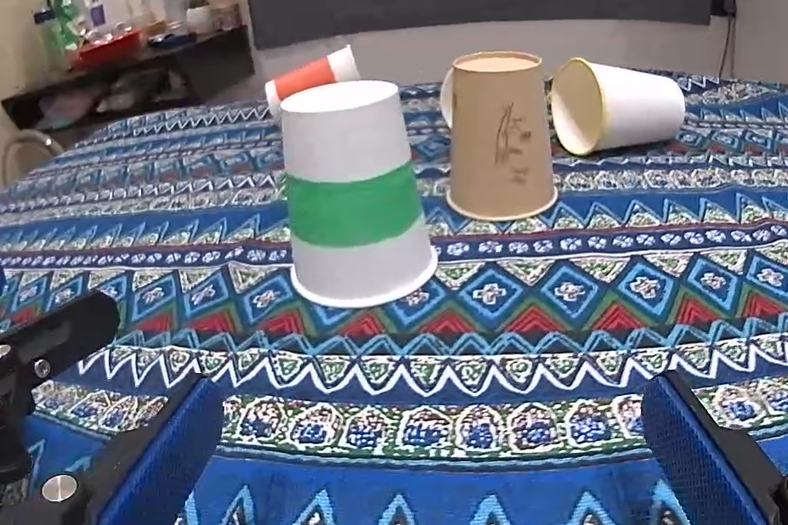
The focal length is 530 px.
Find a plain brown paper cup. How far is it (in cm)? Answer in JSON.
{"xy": [501, 147], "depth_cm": 28.4}
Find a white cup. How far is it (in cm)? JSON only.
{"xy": [619, 115], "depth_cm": 34.9}
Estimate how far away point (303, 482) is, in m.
0.144
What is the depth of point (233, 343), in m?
0.220
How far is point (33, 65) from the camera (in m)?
1.135
